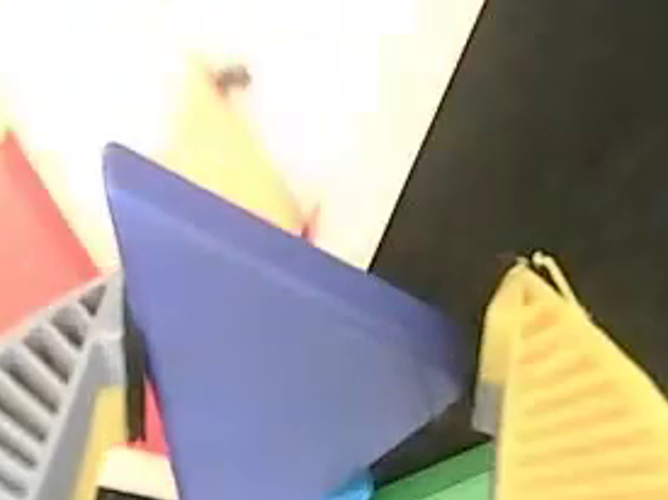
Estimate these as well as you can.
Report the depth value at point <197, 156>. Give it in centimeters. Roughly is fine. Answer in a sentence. Measured from the camera, point <197, 156> is 17 cm away.
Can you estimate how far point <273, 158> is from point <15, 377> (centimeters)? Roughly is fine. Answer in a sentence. The Euclidean distance from point <15, 377> to point <273, 158> measures 7 cm.
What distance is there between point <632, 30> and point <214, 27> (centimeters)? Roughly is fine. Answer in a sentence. The distance from point <632, 30> to point <214, 27> is 6 cm.
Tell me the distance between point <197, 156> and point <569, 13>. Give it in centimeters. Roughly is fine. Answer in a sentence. In the real scene, point <197, 156> and point <569, 13> are separated by 6 cm, point to point.
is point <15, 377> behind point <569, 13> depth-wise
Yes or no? no
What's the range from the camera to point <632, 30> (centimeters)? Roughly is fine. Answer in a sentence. Point <632, 30> is at a depth of 18 cm.
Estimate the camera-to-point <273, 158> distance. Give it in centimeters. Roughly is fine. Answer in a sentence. Point <273, 158> has a depth from the camera of 17 cm.
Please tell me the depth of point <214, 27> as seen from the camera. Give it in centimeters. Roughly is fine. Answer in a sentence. The distance from the camera to point <214, 27> is 16 cm.
